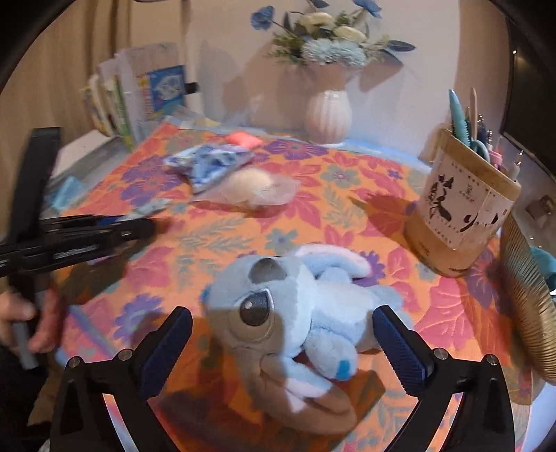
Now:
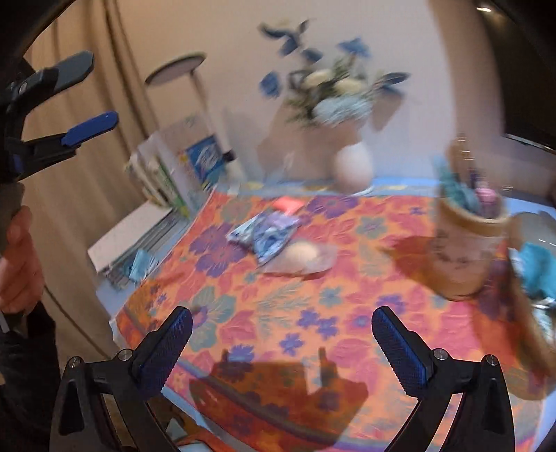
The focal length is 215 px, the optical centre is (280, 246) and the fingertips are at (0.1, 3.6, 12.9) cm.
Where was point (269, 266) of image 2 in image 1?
[205, 194]
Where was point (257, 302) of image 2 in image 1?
[180, 238]
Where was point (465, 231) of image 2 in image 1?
[478, 180]
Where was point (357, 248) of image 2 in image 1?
[321, 192]
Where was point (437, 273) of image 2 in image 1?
[428, 234]
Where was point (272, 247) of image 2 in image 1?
[215, 173]
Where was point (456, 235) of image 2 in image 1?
[465, 184]
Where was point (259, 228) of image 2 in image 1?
[202, 151]
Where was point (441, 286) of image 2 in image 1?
[429, 254]
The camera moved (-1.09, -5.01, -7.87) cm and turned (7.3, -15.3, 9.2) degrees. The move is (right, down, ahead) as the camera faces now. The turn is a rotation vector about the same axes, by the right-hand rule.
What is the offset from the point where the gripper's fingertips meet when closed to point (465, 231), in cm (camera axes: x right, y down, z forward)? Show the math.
Same point in image 1: (478, 180)
Lens distortion: too large to triangulate
Depth ≈ 14.8 cm
Right of the camera ≈ 17.6 cm
Down from the camera ≈ -1.5 cm
Offset = (right, down, depth) − fingertips = (17.6, -1.5, 14.8) − (0.1, 3.6, 12.9) = (17.5, -5.1, 1.9) cm
Between the fingers? no
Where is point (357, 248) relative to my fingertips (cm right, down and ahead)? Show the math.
Same point in image 1: (321, 192)
Lens distortion: small
With the camera's turn undone = (321, 192) rotated by (-7.3, 15.3, -9.2) degrees = (375, 206)
Disparity in y = 206 − 248 = -42 px
Pixels from centre = 206 − 246 = -40 px
Depth = (focal length × move down − pixels from centre × move ahead) ÷ disparity = (215 × (-5.01) − (-40) × (-7.87)) ÷ (-42) = (-1077.15 − 314.8) ÷ (-42) = -1391.95 ÷ (-42) = 33.1 cm
Right of the camera ≈ 12.3 cm
Down from the camera ≈ 0.2 cm
Offset = (right, down, depth) − fingertips = (12.3, 0.2, 33.1) − (0.1, 3.6, 12.9) = (12.2, -3.4, 20.2) cm
Between the fingers? no
